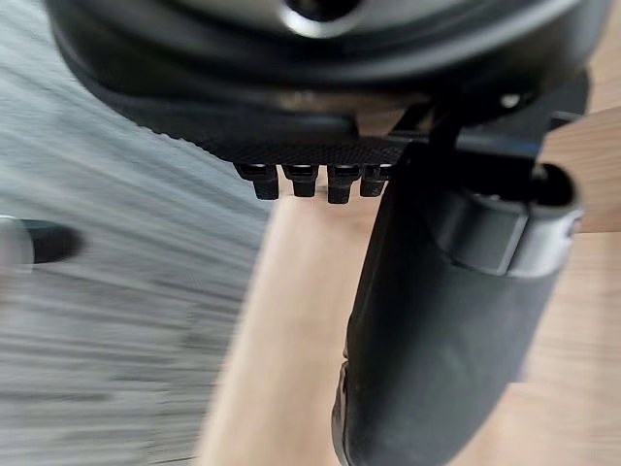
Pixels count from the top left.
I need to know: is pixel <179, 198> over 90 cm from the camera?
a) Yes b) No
b) No
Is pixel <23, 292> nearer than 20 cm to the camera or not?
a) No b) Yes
a) No
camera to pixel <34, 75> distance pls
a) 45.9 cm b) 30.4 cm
a) 45.9 cm
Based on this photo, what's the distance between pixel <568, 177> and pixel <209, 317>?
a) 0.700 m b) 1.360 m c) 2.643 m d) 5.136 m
a) 0.700 m
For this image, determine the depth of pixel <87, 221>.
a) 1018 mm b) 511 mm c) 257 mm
b) 511 mm
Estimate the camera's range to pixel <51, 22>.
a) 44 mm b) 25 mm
a) 44 mm
